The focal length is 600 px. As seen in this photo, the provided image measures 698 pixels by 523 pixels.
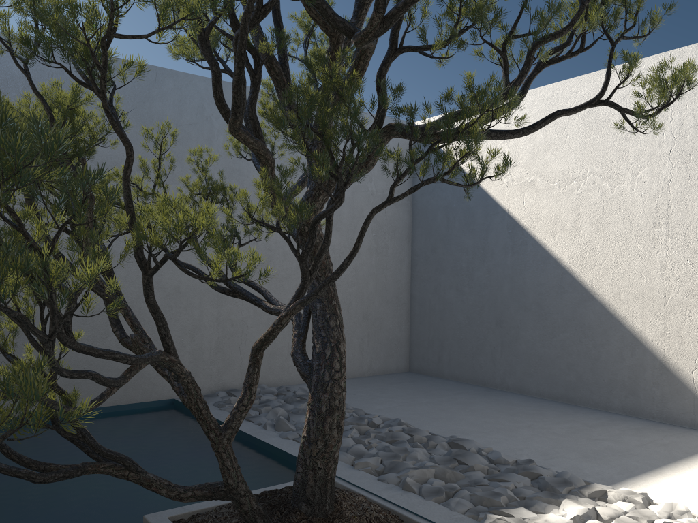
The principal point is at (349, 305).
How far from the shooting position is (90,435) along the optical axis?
2.11 metres

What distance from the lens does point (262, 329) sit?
5.61m

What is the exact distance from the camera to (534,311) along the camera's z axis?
541 centimetres

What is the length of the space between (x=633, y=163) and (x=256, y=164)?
3291 mm

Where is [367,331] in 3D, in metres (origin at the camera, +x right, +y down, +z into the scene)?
(0.19, 0.28, 6.37)

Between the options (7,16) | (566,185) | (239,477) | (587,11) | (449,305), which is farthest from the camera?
(449,305)

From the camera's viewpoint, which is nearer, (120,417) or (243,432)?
(243,432)

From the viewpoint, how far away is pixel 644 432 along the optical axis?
4239 millimetres

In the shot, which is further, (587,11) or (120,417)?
(120,417)

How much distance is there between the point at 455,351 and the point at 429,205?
5.21 feet

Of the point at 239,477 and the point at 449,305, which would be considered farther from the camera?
the point at 449,305

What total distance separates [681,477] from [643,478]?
0.70ft

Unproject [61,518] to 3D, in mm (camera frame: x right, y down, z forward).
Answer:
(-1309, 973, 2747)

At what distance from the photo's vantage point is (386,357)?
21.5 feet

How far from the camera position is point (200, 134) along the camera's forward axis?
5164mm

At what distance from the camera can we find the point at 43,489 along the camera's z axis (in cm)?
311

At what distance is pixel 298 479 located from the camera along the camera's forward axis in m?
2.44

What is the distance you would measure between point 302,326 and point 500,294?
3.55 meters

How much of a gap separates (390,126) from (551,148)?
11.6 ft

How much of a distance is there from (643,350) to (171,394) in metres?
3.83

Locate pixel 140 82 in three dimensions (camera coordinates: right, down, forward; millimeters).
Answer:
(-1677, -1788, 4841)

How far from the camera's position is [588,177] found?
4.96 m

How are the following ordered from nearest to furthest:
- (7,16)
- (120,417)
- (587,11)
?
(7,16)
(587,11)
(120,417)
